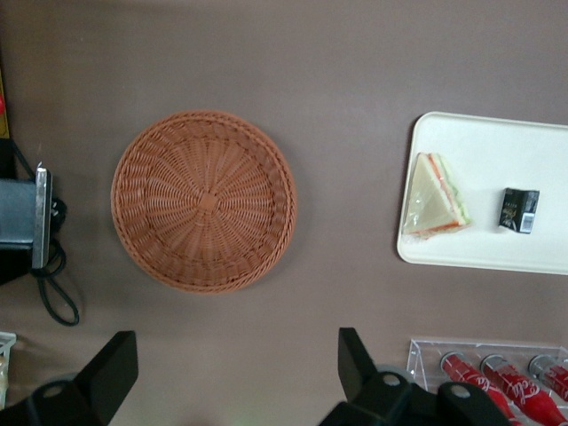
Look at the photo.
**Question:** From where this photo was taken, how far away is the sandwich? Reply in plain English.
**Answer:** The camera is 61.0 centimetres from the sandwich.

**Question:** From where this photo was taken, how far away is the basket? Reply in plain English.
**Answer:** The camera is 58.4 centimetres from the basket.

**Question:** In the real world, how wide is the basket? Reply in plain English.
**Answer:** About 29.0 centimetres, judging by the image.

**Question:** Before I do anything, I need to know how wide the sandwich is. Reply in plain English.
**Answer:** 9.7 centimetres or so.

